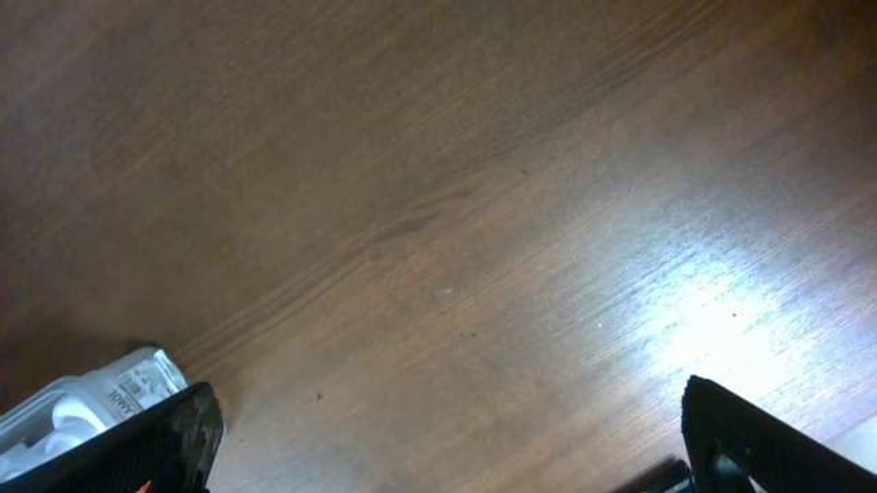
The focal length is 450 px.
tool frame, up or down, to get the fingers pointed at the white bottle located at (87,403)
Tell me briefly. Move the gripper down.
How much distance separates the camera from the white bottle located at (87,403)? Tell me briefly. It's roughly 303 millimetres from the lens.
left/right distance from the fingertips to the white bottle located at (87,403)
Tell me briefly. Estimate: 241 millimetres left.
